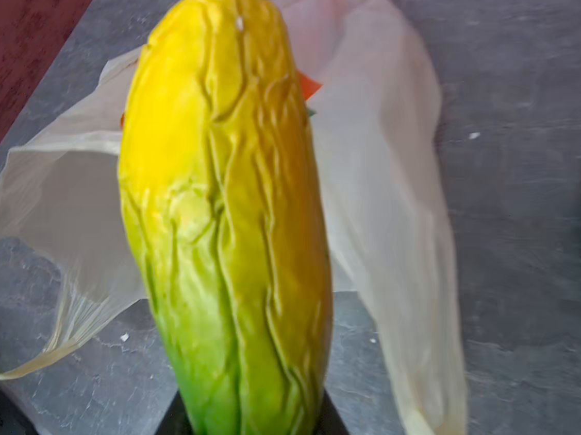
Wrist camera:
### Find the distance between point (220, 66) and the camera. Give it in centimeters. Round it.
6 cm

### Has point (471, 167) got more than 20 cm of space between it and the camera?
Yes

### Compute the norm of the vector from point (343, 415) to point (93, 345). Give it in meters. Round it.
0.27 m

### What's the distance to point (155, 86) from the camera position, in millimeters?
63 mm

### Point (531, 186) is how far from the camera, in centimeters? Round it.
33 cm

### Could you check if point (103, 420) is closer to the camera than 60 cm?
Yes

